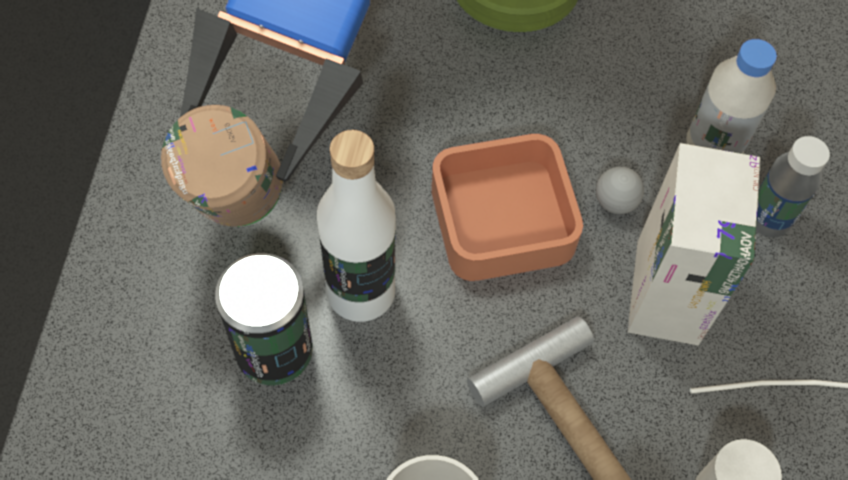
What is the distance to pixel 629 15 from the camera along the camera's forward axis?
110.3cm

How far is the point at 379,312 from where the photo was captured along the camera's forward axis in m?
0.936

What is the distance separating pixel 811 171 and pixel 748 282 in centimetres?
12.1

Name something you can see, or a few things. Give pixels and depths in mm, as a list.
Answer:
- ball (619, 190): 962 mm
- can (265, 318): 807 mm

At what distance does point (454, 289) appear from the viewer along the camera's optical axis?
957 millimetres

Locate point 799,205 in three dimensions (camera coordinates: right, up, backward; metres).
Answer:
(0.323, 0.030, -0.937)

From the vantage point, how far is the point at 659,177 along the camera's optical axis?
3.331 feet

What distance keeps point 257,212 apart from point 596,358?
12.29 inches

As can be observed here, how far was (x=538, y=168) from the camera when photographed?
3.323 feet

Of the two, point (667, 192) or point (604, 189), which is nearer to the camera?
point (667, 192)

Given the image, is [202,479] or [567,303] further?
[567,303]

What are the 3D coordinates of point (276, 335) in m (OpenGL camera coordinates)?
(-0.111, -0.072, -0.818)

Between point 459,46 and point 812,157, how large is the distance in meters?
0.361

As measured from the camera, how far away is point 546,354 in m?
0.903

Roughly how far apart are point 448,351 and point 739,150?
13.01 inches

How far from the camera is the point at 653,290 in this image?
863mm

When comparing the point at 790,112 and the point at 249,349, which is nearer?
the point at 249,349

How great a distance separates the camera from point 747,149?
1.032 meters
